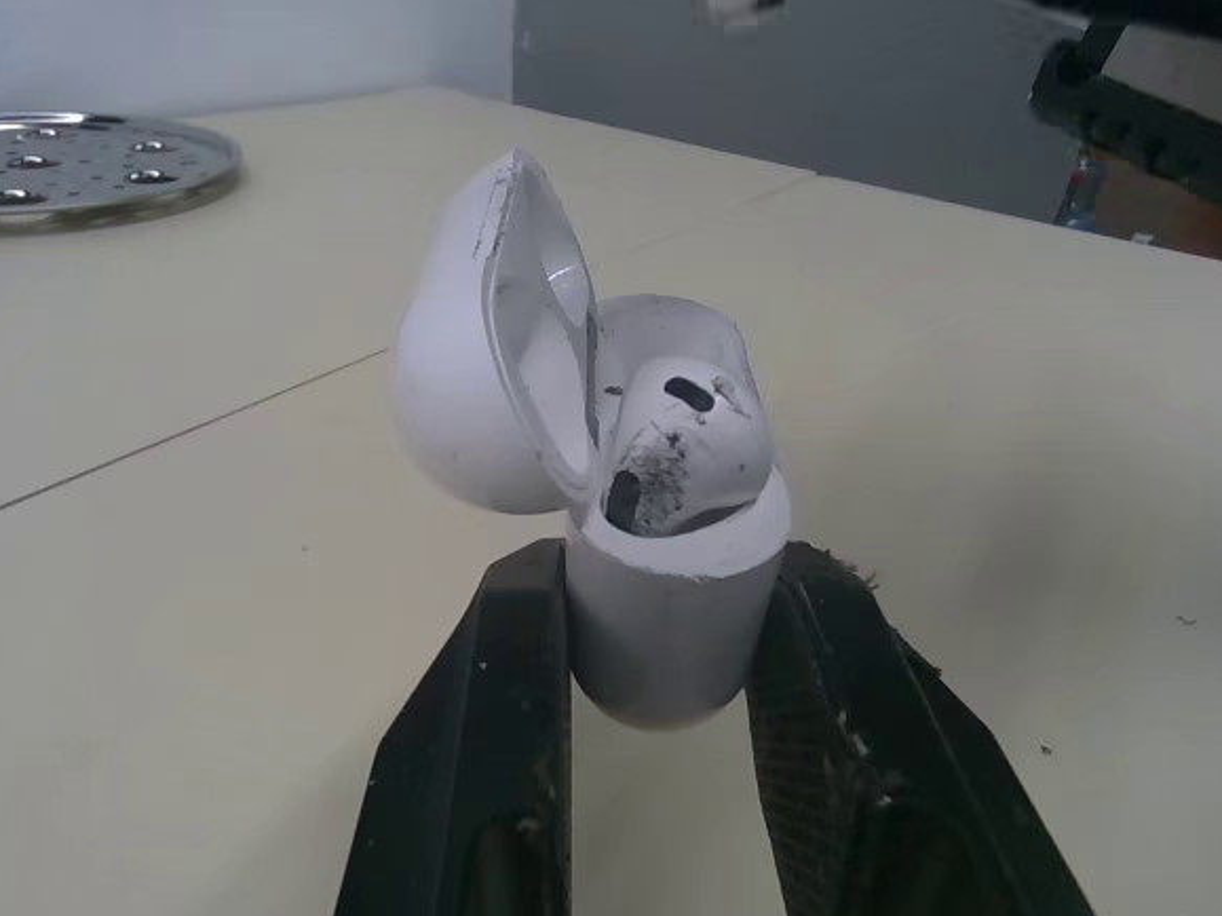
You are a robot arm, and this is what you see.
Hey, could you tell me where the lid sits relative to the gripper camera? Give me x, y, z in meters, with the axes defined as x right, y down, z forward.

[-0.007, -0.006, 0.064]

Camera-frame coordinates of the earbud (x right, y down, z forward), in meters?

[0.008, -0.003, 0.070]

